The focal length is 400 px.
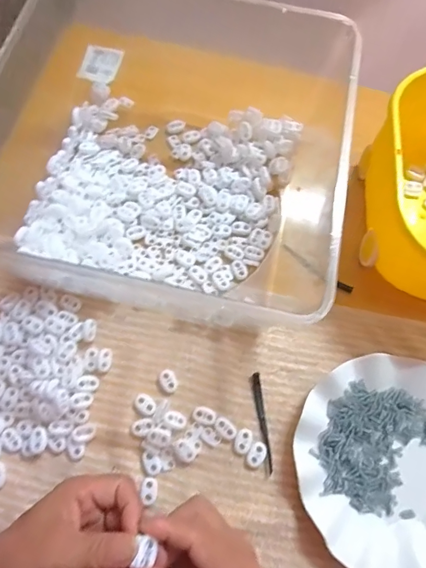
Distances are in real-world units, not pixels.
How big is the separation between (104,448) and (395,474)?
26.9 cm

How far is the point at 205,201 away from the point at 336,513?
0.331 m

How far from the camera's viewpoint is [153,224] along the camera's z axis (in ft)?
1.436

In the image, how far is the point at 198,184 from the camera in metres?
0.452

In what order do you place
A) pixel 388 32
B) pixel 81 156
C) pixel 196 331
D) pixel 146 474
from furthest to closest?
pixel 388 32 → pixel 81 156 → pixel 196 331 → pixel 146 474

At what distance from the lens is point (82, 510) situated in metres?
0.294

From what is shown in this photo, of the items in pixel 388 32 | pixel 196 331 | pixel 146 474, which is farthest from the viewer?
pixel 388 32

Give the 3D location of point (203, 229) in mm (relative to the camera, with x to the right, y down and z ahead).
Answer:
(-11, -61, 441)

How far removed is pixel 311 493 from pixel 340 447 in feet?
0.159

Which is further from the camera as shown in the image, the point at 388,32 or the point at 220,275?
the point at 388,32

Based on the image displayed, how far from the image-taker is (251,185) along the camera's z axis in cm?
45.1

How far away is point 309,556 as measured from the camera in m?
0.346

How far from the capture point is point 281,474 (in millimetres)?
363

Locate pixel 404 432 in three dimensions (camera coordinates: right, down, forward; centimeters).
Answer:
(18.1, 14.0, 38.1)

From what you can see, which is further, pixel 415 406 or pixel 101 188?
pixel 101 188

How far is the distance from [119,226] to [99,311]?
0.094 m

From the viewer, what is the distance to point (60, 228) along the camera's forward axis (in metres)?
0.406

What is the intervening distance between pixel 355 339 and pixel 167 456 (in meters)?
0.222

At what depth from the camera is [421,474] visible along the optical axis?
0.371 m

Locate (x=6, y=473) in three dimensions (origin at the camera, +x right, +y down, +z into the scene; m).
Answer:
(-0.184, 0.168, 0.345)

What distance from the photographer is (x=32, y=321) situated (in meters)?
0.385

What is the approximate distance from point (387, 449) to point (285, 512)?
0.366 ft

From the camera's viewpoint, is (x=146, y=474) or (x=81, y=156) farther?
(x=81, y=156)
